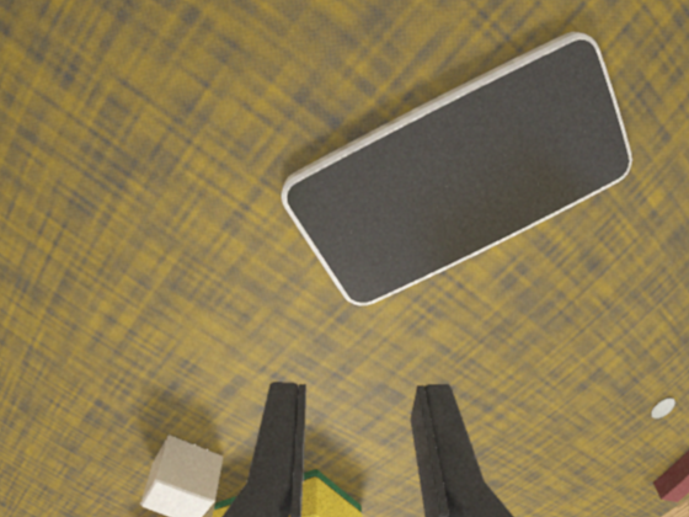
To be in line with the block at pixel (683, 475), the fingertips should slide 28.0 centimetres right.
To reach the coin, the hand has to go right.
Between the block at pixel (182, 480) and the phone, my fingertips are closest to the phone.
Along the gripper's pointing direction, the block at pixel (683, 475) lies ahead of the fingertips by 10.6 centimetres.
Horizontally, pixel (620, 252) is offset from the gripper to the right.
